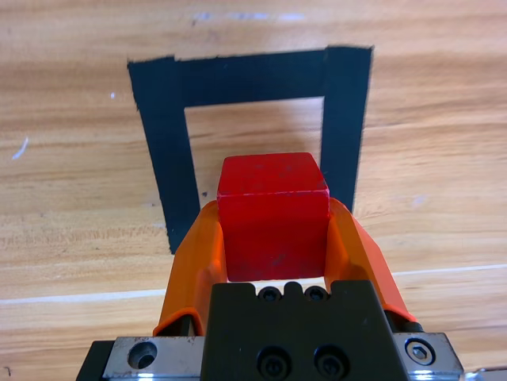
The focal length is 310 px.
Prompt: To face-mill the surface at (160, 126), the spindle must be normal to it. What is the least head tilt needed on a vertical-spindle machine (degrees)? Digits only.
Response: 0

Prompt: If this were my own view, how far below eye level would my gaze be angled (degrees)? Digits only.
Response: 61

